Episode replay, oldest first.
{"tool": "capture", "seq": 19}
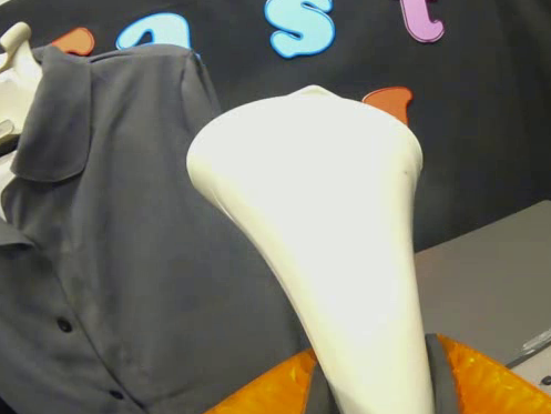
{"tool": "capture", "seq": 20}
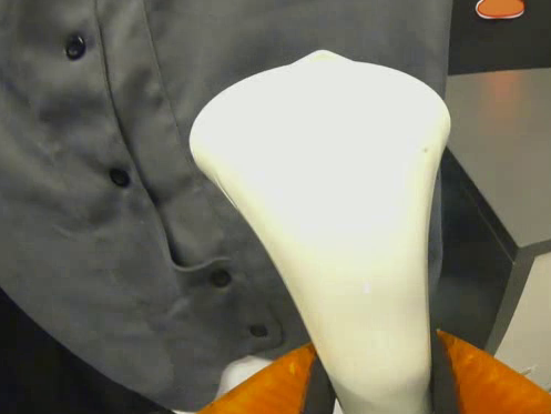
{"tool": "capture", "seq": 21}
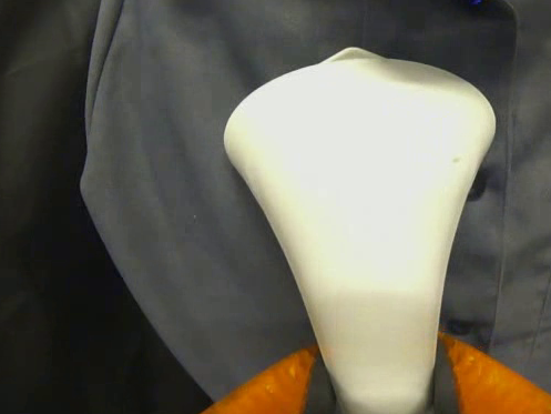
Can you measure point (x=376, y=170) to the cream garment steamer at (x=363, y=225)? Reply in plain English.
The distance from point (x=376, y=170) to the cream garment steamer at (x=363, y=225) is 2.1 centimetres.
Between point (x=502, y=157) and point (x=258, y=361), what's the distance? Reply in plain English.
Taking depth into account, point (x=502, y=157) and point (x=258, y=361) are 20.5 centimetres apart.
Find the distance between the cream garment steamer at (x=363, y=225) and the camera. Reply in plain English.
By my estimate, the cream garment steamer at (x=363, y=225) is 11.2 centimetres from the camera.
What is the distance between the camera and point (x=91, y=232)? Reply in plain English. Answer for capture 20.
Point (x=91, y=232) has a depth from the camera of 23.9 centimetres.
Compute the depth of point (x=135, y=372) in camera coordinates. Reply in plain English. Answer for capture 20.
The range from the camera to point (x=135, y=372) is 32.6 centimetres.
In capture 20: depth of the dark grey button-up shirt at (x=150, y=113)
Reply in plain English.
Along the camera's viewing axis, the dark grey button-up shirt at (x=150, y=113) is 19.8 centimetres out.
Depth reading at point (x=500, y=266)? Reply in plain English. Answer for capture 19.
Along the camera's viewing axis, point (x=500, y=266) is 41.6 centimetres out.
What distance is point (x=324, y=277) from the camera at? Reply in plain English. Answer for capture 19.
In camera coordinates, point (x=324, y=277) has a depth of 11.3 centimetres.
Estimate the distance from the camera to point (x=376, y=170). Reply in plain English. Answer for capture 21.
From the lens, point (x=376, y=170) is about 11.3 centimetres away.
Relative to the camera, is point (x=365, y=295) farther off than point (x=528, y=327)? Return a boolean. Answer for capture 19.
false
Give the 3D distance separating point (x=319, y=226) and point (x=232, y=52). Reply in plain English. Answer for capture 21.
The distance separating point (x=319, y=226) and point (x=232, y=52) is roughly 9.9 centimetres.
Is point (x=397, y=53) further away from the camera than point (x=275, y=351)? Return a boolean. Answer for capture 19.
true
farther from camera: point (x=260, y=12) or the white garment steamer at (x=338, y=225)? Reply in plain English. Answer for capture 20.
Of point (x=260, y=12) and the white garment steamer at (x=338, y=225), the one with the larger depth is point (x=260, y=12).
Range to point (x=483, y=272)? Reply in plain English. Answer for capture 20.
The z-distance from the camera to point (x=483, y=272) is 21.8 centimetres.
